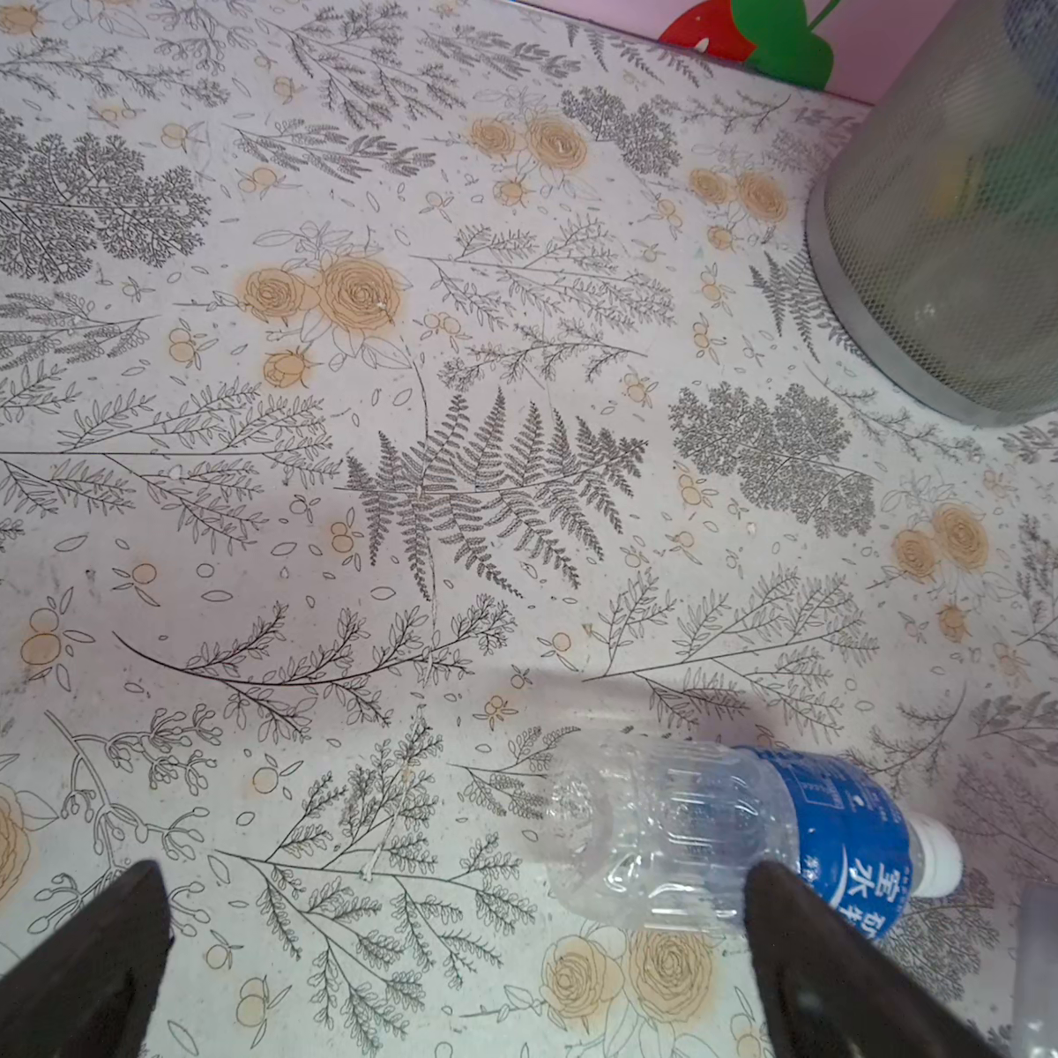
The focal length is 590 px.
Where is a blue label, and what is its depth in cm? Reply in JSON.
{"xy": [853, 828], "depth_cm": 20.2}
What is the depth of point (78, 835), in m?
0.203
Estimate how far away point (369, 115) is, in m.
0.332
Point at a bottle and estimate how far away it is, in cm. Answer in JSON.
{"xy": [665, 817], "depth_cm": 19.5}
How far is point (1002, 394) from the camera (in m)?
0.339
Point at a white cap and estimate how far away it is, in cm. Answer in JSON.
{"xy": [941, 853], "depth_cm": 22.8}
